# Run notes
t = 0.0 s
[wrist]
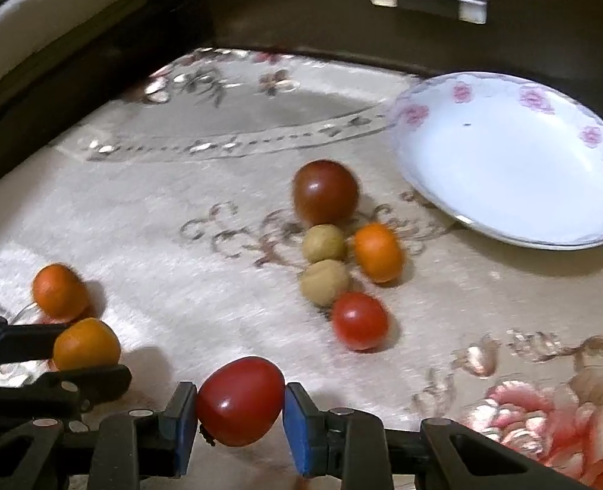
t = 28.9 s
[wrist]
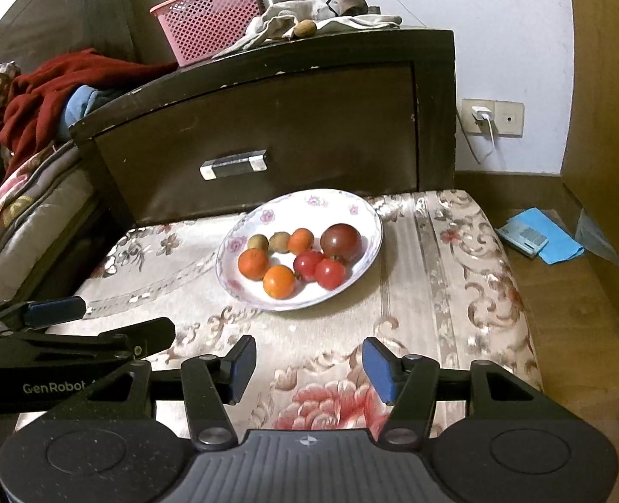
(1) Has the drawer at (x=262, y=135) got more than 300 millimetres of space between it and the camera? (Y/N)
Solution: Y
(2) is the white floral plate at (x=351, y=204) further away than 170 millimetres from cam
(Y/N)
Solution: Y
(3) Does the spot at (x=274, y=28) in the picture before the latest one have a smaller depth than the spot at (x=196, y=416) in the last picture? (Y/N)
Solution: N
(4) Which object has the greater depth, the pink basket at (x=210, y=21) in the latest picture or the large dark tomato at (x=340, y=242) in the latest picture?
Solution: the pink basket
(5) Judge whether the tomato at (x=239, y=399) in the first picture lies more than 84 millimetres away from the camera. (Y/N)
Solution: Y
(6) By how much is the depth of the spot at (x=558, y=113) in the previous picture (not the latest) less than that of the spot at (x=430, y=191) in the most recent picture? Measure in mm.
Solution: 79 millimetres
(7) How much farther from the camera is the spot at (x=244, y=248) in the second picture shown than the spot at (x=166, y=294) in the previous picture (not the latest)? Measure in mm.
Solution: 127 millimetres
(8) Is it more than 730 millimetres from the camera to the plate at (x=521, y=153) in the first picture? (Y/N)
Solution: N
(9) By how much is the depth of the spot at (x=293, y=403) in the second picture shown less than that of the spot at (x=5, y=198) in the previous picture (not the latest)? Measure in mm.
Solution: 61 millimetres
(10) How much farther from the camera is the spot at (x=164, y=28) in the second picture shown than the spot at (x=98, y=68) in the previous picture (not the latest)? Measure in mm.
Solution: 58 millimetres
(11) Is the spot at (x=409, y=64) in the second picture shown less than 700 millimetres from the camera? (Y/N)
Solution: Y
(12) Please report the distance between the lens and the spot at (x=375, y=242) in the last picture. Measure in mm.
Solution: ~307 millimetres
